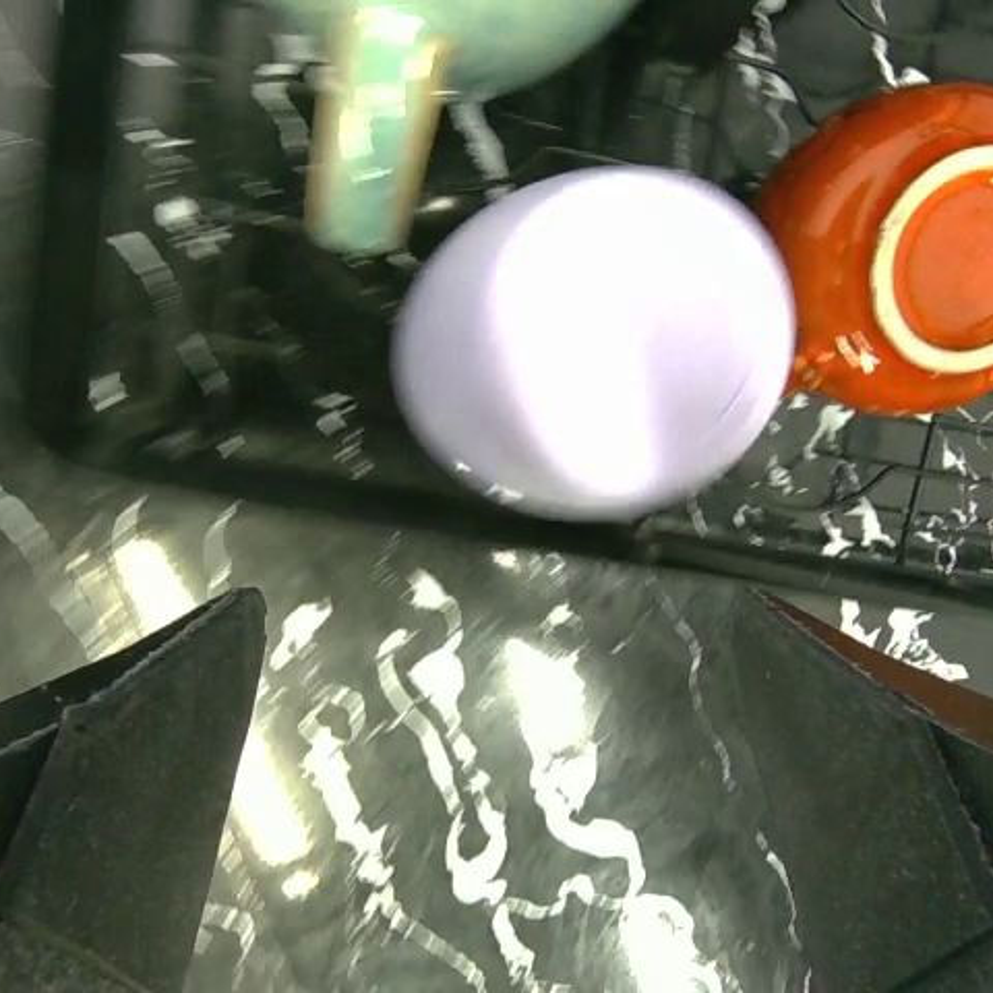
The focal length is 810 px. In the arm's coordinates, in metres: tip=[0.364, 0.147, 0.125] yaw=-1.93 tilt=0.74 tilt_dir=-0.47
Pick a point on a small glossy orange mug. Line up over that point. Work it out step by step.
Small glossy orange mug: pixel (925, 218)
Going straight down, the gripper lands at: (461, 518)
Offset right in the image: about 0.102 m
Offset up in the image: about 0.079 m
Image right, in the arm's axes = (cos(yaw), sin(yaw)) = (cos(-1.93), sin(-1.93)) = (-0.352, -0.936)
Image up, in the arm's axes = (-sin(yaw), cos(yaw)) = (0.936, -0.352)
Move = offset right * image right + offset up * image up = 0.102 * (-0.352, -0.936) + 0.079 * (0.936, -0.352) = (0.038, -0.123) m
Goal = tip + move = (0.364, 0.147) + (0.038, -0.123) = (0.402, 0.024) m
Distance to move = sqrt(0.038^2 + (-0.123)^2) = 0.129 m
Lined up already (within 0.02 m)? 0.129 >= 0.02, so no
